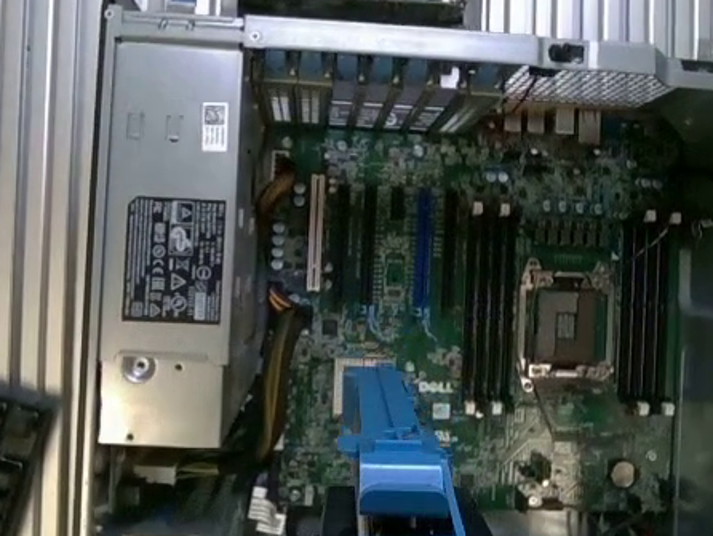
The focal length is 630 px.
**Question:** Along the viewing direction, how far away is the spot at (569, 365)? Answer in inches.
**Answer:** 19.4 in.

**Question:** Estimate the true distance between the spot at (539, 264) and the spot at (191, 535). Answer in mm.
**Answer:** 313 mm.

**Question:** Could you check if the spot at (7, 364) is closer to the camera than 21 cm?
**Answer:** Nope.

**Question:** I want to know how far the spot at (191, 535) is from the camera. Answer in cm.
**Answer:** 34.2 cm.

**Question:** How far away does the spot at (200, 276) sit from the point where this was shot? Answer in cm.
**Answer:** 32.6 cm.

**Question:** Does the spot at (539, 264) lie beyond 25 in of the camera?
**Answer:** Nope.

